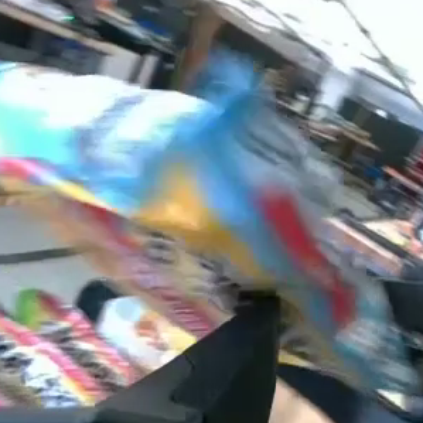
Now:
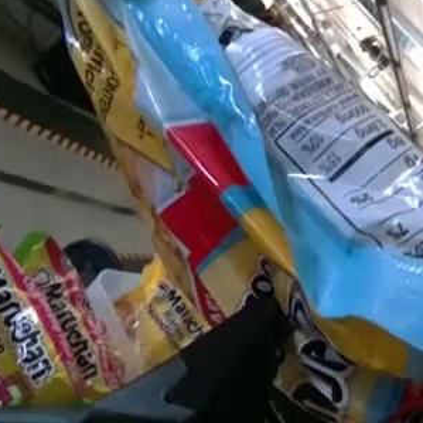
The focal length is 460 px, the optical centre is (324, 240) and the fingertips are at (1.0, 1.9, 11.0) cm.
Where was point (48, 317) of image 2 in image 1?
[63, 360]
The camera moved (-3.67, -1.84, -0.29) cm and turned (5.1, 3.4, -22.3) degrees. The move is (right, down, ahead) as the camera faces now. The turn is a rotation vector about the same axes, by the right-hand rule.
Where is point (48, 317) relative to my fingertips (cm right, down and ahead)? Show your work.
Same point in image 1: (63, 360)
Lens distortion: small
Corrected for the turn = (63, 360) rotated by (-5.1, -3.4, 22.3) degrees = (-15, 288)
Parallax in x = -15 - 48 = -63 px
Pixels from centre = -15 - 324 = -339 px
Depth = (focal length × move right - pixels from centre × move ahead) / parallax = (460 × (-3.67) - (-339) × (-0.29)) / (-63) = (-1688.2 - 98.31) / (-63) = -1786.51 / (-63) = 28.4 cm
Right of the camera ≈ -17.2 cm
Down from the camera ≈ 4.8 cm
Offset = (right, down, depth) - fingertips = (-17.2, 4.8, 28.4) - (1.0, 1.9, 11.0) = (-18.2, 2.9, 17.4) cm
Between the fingers? no
